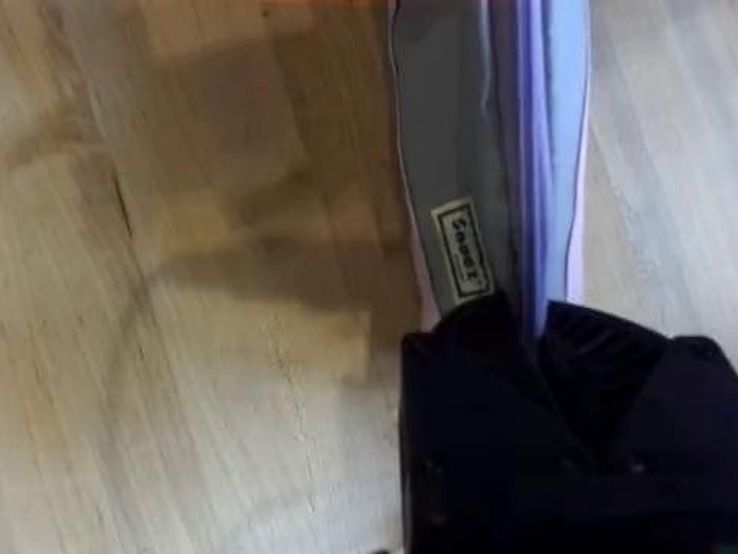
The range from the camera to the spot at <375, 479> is 10.5 inches.
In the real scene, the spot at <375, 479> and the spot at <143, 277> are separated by 5.8 inches, point to point.
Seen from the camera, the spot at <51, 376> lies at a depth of 10.6 inches.
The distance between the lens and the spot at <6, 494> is 10.5 inches.
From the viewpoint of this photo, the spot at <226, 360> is 10.6 inches away.
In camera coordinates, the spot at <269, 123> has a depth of 10.8 inches.
